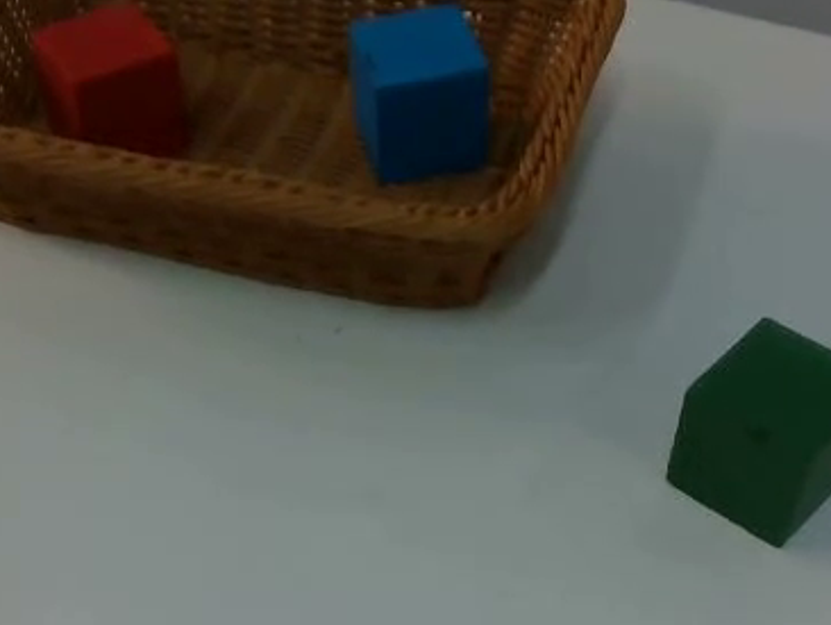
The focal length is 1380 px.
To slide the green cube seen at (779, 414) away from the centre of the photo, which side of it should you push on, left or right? left
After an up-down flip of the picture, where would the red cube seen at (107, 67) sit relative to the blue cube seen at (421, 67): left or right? left
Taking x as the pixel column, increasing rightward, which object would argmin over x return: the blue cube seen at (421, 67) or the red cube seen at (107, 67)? the red cube
